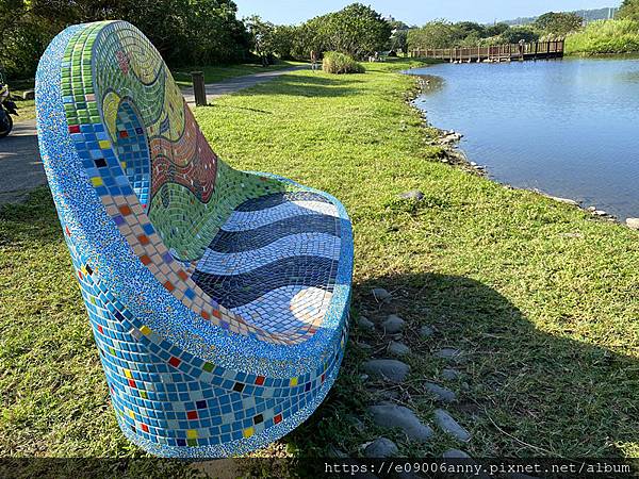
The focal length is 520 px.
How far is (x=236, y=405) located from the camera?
5.67 feet

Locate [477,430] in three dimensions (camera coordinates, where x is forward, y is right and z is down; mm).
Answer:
(2424, 731, 884)

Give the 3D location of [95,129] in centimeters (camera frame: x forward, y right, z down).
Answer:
(160, -68, -34)

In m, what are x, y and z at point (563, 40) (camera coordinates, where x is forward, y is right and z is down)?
(41.38, 19.29, -15.68)

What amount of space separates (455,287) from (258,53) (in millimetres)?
39530

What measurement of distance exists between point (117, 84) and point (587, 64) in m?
33.2

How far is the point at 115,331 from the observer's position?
1617 mm

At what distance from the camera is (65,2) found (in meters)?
14.9

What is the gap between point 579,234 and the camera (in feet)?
15.3

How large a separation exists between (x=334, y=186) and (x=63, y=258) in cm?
305

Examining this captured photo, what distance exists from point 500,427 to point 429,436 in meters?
0.36

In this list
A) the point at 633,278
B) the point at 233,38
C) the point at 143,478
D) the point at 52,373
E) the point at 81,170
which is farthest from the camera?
the point at 233,38

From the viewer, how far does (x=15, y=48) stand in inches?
703

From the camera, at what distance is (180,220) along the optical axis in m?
2.75

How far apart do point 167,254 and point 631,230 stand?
4.61 meters

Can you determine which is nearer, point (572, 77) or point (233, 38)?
point (572, 77)

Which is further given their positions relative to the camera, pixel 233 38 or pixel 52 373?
pixel 233 38

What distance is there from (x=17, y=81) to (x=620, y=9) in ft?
183

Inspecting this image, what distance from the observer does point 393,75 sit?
24.9 metres

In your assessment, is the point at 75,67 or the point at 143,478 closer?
the point at 75,67

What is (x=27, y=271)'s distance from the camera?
4.10m

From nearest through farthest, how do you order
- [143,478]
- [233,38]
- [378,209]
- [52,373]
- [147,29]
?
[143,478] → [52,373] → [378,209] → [147,29] → [233,38]

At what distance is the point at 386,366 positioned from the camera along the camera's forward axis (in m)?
2.88
